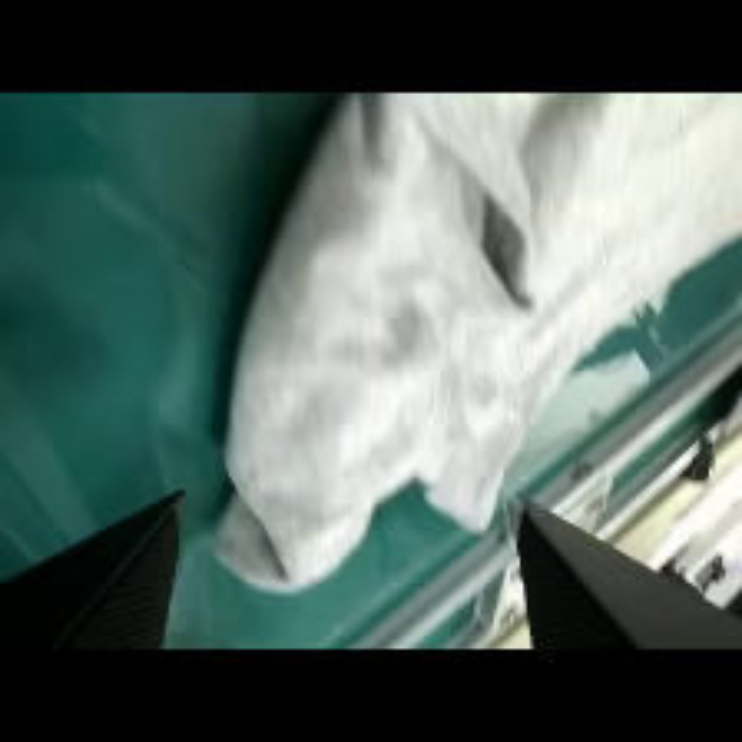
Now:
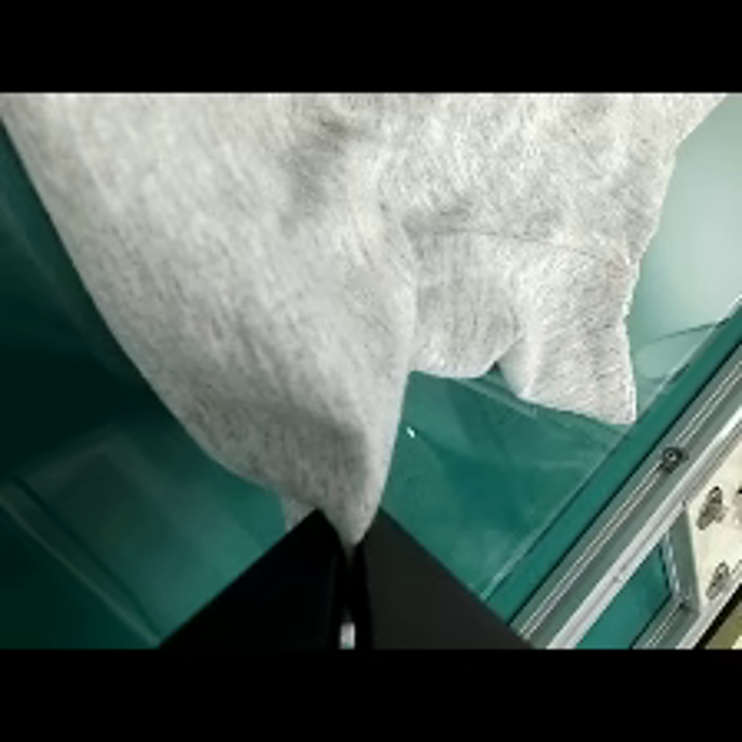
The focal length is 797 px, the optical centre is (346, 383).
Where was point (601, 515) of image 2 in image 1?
[450, 564]
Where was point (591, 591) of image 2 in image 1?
[430, 617]
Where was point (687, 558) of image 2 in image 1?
[493, 598]
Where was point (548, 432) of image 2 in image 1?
[440, 513]
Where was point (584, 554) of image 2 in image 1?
[432, 590]
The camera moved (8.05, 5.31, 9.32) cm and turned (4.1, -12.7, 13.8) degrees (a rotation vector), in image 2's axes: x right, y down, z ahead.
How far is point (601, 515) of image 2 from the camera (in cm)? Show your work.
Match in image 1: (450, 564)
Lens distortion: small
Corrected for the turn = (450, 564) rotated by (-4.1, 12.7, -13.8) degrees = (692, 583)
Shift in x = 692 - 601 = 91 px
Pixels from centre = 692 - 346 = 346 px
Depth = (focal length * move right - pixels from centre * move ahead) / shift = (797 * 8.05 - 346 * 9.32) / 91 = (6415.85 - 3224.72) / 91 = 3191.13 / 91 = 35.1 cm
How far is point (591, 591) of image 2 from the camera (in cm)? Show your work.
Match in image 1: (430, 617)
Lens distortion: small
Corrected for the turn = (430, 617) rotated by (-4.1, 12.7, -13.8) degrees = (685, 644)
Shift in x = 685 - 591 = 94 px
Pixels from centre = 685 - 346 = 339 px
Depth = (focal length * move right - pixels from centre * move ahead) / shift = (797 * 8.05 - 339 * 9.32) / 94 = (6415.85 - 3159.48) / 94 = 3256.37 / 94 = 34.6 cm
